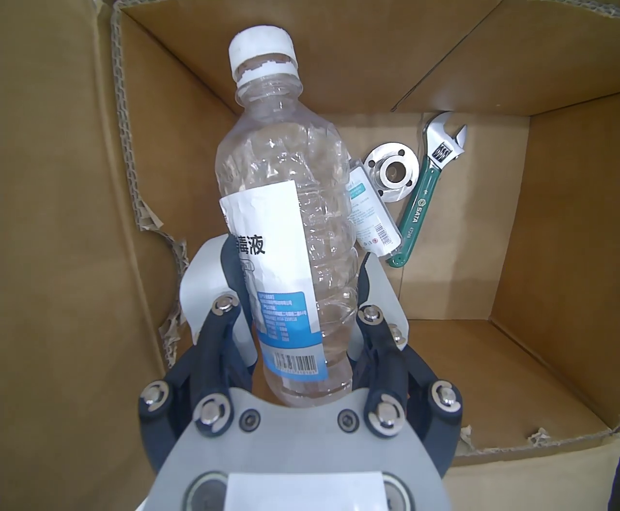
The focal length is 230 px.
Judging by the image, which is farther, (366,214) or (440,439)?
(366,214)

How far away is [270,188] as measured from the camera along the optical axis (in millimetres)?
90

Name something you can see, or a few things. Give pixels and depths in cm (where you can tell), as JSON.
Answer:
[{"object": "green-handled wrench", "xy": [424, 193], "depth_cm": 22.3}, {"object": "small bottle", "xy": [370, 213], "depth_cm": 20.2}, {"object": "metal flange", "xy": [392, 172], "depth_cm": 22.6}, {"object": "box wall", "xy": [58, 193]}]

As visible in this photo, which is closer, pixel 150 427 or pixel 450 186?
pixel 150 427

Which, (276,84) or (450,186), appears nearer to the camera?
(276,84)

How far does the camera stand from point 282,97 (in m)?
0.10

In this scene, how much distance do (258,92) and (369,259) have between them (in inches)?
3.67

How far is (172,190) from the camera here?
0.13 meters

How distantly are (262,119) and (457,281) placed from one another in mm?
264

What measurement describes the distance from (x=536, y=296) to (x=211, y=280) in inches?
11.02

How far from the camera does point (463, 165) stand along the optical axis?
0.22 m

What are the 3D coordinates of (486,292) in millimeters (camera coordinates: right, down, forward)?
(210, 38, 255)

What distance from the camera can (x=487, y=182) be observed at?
22.1 centimetres

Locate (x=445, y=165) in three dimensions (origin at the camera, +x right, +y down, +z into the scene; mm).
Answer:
(137, -89, 215)

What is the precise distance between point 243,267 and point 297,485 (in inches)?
3.22

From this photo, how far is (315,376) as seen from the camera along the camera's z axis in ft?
0.37

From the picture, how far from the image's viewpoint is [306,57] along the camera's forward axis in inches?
5.01

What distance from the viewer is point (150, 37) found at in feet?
0.34
